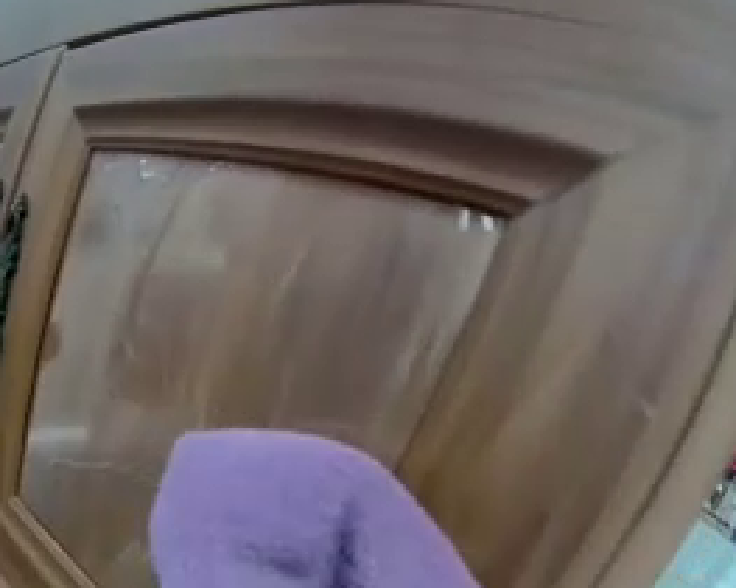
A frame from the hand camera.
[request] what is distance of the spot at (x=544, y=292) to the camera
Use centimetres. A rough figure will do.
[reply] Maybe 9cm.
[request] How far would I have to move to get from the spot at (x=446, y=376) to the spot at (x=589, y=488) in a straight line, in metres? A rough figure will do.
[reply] Best guess: 0.04m.
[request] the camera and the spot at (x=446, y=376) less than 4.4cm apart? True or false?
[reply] false
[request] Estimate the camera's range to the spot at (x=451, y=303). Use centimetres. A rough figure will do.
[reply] I'd say 10cm.
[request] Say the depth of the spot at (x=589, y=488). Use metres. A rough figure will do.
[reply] The camera is 0.08m from the spot at (x=589, y=488).
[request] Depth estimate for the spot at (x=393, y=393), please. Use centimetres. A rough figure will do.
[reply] 10cm or so.
